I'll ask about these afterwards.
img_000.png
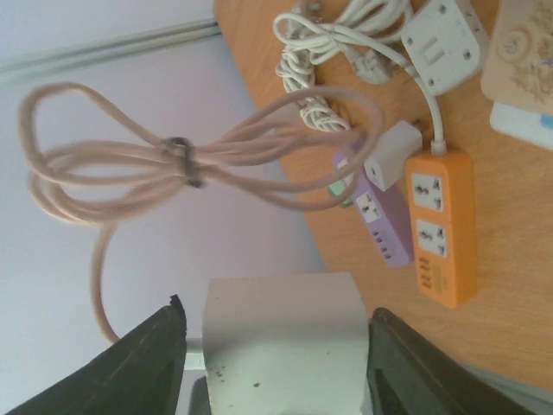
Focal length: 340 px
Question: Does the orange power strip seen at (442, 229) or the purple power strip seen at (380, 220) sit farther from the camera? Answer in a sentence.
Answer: Given the orange power strip seen at (442, 229) and the purple power strip seen at (380, 220), the farther one from the lens is the purple power strip.

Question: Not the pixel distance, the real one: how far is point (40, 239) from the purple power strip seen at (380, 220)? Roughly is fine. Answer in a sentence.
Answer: Taking depth into account, point (40, 239) and the purple power strip seen at (380, 220) are 570 mm apart.

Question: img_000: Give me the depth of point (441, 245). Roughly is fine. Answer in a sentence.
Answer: In camera coordinates, point (441, 245) has a depth of 324 mm.

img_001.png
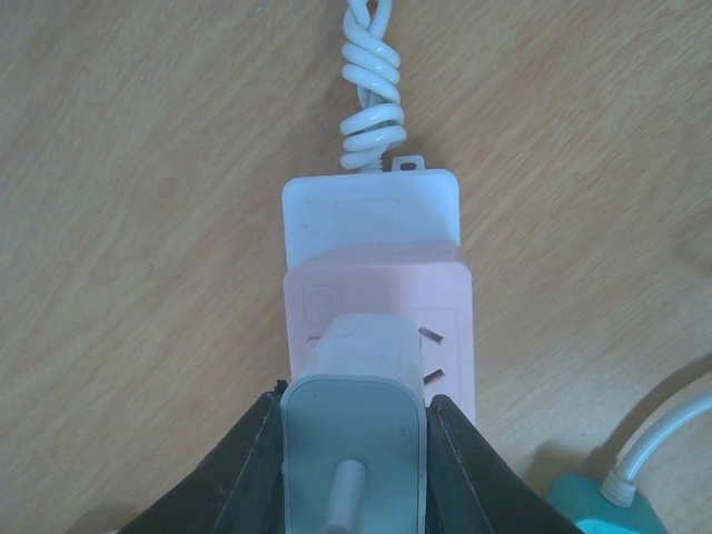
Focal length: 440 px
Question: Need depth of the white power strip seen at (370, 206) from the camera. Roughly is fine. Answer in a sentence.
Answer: The white power strip seen at (370, 206) appears at a camera distance of 190 mm.

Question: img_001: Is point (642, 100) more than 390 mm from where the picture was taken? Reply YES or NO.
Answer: NO

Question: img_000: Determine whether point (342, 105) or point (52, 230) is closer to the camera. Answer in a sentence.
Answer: Of the two, point (342, 105) and point (52, 230), the one nearest the camera is point (342, 105).

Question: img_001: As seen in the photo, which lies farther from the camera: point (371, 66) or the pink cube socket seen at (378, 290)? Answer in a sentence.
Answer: As for point (371, 66) and the pink cube socket seen at (378, 290), the farther away is point (371, 66).

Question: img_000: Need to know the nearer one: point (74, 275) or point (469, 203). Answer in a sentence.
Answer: Looking at point (74, 275) and point (469, 203), what sits nearer the lens is point (469, 203).

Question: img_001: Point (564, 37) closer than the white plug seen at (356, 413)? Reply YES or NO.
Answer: NO

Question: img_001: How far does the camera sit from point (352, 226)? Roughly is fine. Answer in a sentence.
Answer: As far as I can tell, point (352, 226) is 192 mm from the camera.

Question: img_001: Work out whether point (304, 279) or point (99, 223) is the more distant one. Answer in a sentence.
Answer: Of the two, point (304, 279) and point (99, 223), the farther is point (99, 223).

